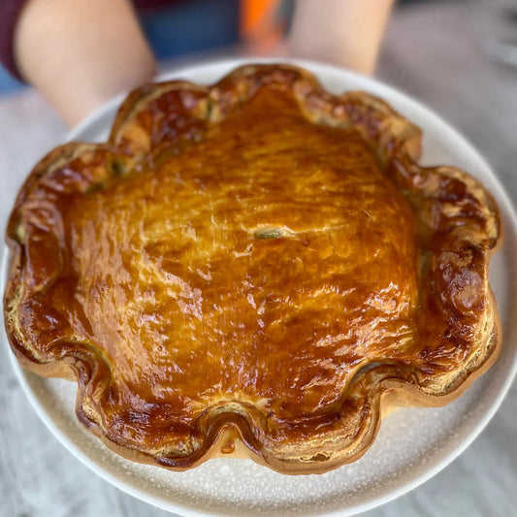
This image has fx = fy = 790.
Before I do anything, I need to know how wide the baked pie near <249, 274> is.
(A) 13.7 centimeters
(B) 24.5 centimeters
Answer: B
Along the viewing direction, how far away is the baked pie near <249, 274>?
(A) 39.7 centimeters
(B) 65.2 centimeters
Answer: A
